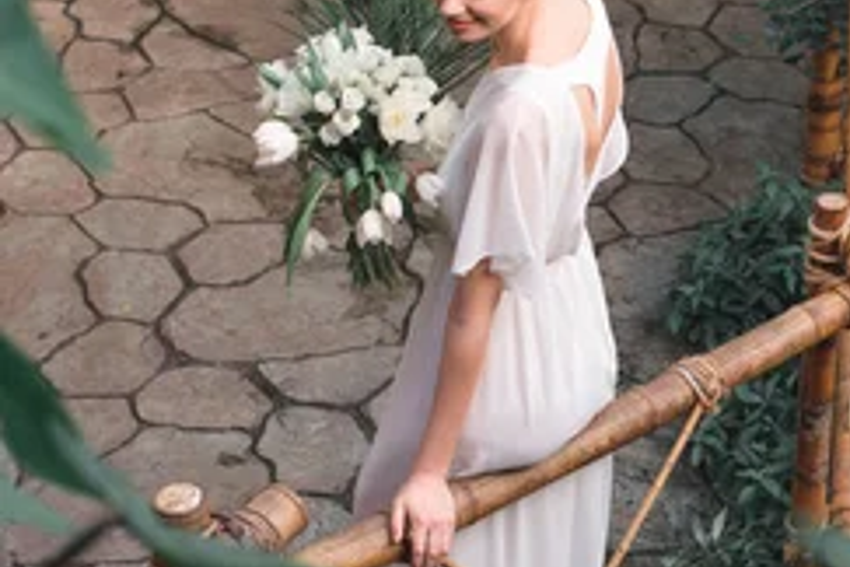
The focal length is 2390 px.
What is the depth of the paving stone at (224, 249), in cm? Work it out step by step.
Edges: (179, 255), (282, 253)
Physical size ≈ 20.6 cm
Apparent size = √((282 - 179)² + (255 - 253)²) = 103 px
Distance = focal length × physical size / apparent size = 2390 × 20.6 / 103 = 478.0 cm
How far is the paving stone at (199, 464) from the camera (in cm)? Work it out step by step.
Edges: (110, 462), (268, 465)
Physical size ≈ 28.0 cm
Apparent size = √((268 - 110)² + (465 - 462)²) = 158 px
Distance = focal length × physical size / apparent size = 2390 × 28.0 / 158 = 423.5 cm
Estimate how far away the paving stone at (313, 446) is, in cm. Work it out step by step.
Edges: (259, 446), (367, 446)
Physical size ≈ 19.5 cm
Apparent size = 367 - 259 = 108 px
Distance = focal length × physical size / apparent size = 2390 × 19.5 / 108 = 431.5 cm
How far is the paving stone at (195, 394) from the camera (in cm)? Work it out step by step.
Edges: (136, 396), (268, 399)
Physical size ≈ 24.2 cm
Apparent size = √((268 - 136)² + (399 - 396)²) = 132 px
Distance = focal length × physical size / apparent size = 2390 × 24.2 / 132 = 438.2 cm
